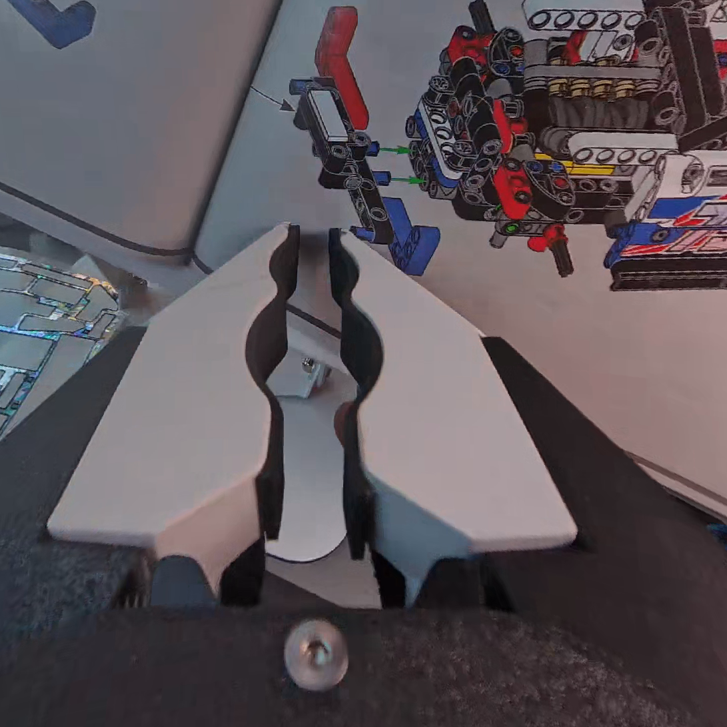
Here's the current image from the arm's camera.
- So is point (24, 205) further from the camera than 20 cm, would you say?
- no
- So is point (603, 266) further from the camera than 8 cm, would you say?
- yes
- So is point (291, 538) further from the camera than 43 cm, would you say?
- no
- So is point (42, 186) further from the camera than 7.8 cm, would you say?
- yes
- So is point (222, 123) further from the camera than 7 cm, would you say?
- yes
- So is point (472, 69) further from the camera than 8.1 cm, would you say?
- yes
